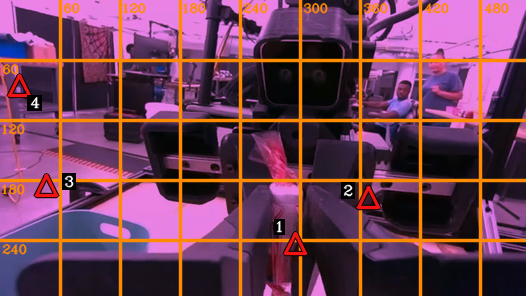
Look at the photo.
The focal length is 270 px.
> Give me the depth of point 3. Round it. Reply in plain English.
From the look of it, point 3 is 2.4m from the camera.
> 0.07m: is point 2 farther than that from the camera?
yes
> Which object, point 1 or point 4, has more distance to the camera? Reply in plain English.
Depth comparison of point 1 and point 4: the farther is point 4.
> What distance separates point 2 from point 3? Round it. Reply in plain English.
A string stretched from point 2 to point 3 would measure 3.1m.
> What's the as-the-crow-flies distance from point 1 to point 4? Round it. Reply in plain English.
Straight-line distance, point 1 to point 4: 5.2m.
